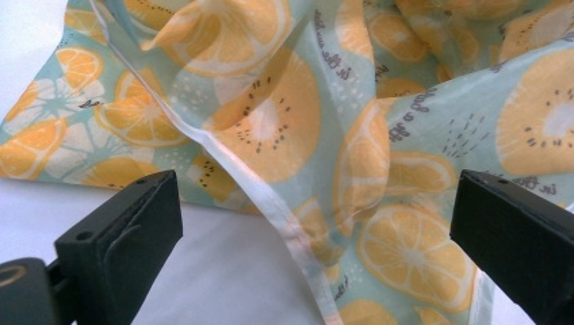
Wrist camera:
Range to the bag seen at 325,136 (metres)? Looks like 0.071 metres.
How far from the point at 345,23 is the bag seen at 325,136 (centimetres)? ~2.9 centimetres
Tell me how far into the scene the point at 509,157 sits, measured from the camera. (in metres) Maybe 0.074 metres.
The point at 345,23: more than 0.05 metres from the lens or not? yes
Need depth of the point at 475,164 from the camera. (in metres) 0.075 metres from the camera.
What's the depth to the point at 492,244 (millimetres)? The camera is 71 millimetres from the point at 492,244.
